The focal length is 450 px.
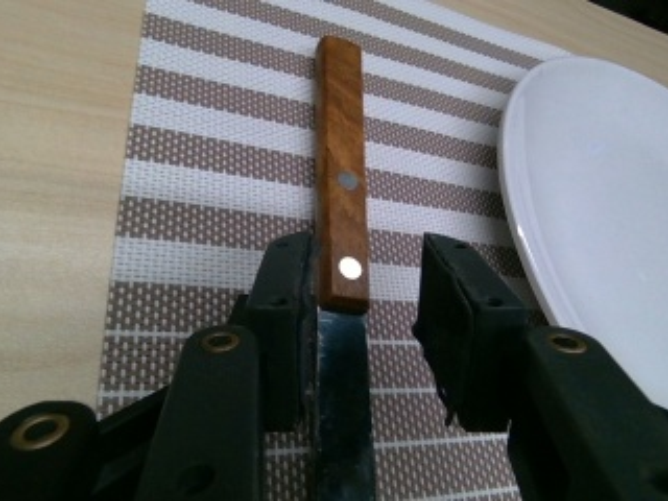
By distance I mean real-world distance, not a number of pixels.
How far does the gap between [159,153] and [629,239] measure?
0.574 feet

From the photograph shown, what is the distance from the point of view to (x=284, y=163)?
0.14 metres

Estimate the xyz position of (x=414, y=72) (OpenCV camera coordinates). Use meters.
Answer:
(0.032, -0.071, 0.181)

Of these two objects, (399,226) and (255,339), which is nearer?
(255,339)

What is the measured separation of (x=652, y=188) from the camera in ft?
0.66

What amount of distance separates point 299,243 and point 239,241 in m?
0.03

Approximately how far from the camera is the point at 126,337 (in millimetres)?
97

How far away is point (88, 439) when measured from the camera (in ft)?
0.17

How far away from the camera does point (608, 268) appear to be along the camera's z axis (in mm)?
166

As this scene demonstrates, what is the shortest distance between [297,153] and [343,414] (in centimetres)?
8.1

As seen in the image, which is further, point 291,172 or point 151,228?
point 291,172

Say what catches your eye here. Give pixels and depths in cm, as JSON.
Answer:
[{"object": "wooden-handled knife", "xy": [343, 188], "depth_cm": 11.8}]

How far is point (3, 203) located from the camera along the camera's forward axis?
100 mm

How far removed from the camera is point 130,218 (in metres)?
0.11

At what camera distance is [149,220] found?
11.1 cm

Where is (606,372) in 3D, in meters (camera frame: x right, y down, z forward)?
(0.037, 0.017, 0.062)

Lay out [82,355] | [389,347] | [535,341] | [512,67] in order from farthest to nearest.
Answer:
[512,67], [389,347], [82,355], [535,341]
